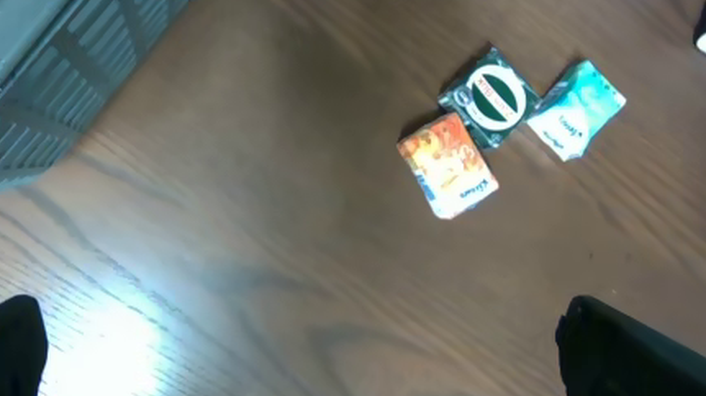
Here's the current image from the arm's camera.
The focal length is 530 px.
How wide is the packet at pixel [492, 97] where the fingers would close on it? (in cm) 6.2 centimetres.
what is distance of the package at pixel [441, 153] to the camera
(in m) 0.429 metres.
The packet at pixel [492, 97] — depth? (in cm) 44.9 centimetres.
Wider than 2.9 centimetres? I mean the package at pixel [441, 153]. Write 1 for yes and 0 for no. 1
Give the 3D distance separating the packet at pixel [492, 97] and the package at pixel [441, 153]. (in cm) 7.1 centimetres.
